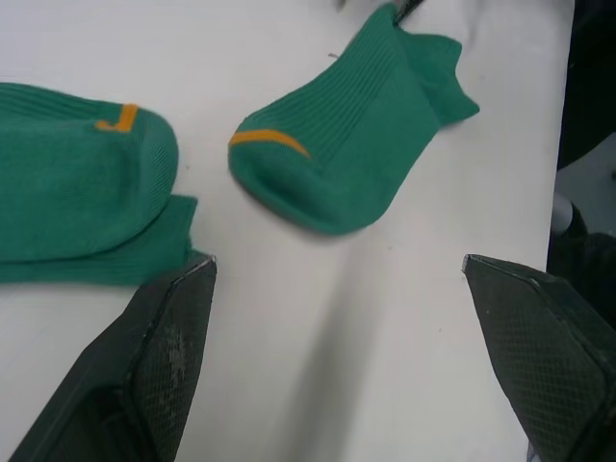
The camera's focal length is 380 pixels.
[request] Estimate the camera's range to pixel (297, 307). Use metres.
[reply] roughly 0.158 metres
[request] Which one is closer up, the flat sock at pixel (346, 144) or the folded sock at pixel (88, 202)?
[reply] the folded sock
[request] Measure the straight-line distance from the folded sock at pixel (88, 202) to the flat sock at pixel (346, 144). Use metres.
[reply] roughly 0.114 metres
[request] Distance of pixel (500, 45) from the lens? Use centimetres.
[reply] roughly 29.0 centimetres
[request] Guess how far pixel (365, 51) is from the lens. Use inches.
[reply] roughly 8.4 inches
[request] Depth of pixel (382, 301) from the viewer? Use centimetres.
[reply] roughly 17.1 centimetres
